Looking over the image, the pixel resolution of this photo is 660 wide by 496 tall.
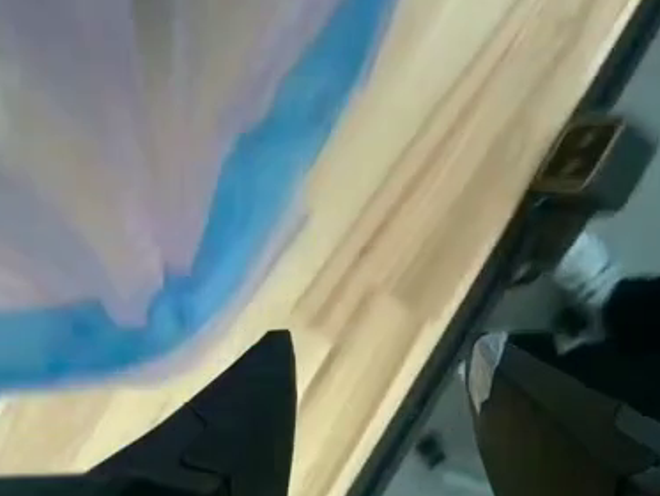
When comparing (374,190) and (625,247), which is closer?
(374,190)

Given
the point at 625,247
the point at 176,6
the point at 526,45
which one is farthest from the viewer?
the point at 625,247

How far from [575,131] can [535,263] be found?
7.5cm

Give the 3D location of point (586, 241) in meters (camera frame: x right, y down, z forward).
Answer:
(0.501, -0.012, 1.113)

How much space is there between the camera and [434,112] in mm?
315

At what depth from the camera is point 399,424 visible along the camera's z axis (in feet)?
1.079

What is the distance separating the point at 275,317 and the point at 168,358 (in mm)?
59

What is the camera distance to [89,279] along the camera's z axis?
0.283 meters

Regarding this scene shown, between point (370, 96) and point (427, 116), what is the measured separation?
0.033 meters

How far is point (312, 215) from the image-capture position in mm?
306

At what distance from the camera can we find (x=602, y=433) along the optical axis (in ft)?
0.215

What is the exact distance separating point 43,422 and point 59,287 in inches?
2.68

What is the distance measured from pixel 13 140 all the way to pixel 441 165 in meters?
0.216

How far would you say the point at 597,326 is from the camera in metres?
1.107

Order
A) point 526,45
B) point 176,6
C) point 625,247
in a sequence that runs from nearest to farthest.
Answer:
point 176,6 → point 526,45 → point 625,247

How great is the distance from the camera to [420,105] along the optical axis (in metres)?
0.313

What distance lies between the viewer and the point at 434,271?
0.324m

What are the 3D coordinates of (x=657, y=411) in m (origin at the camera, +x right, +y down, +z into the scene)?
(0.423, 0.212, 0.728)

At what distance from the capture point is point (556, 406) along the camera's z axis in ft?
0.239

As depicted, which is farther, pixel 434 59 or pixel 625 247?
pixel 625 247

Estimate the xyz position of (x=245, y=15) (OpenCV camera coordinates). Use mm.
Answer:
(-42, -116, 288)

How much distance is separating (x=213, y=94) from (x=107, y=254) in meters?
0.095

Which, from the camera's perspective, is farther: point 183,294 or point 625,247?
point 625,247
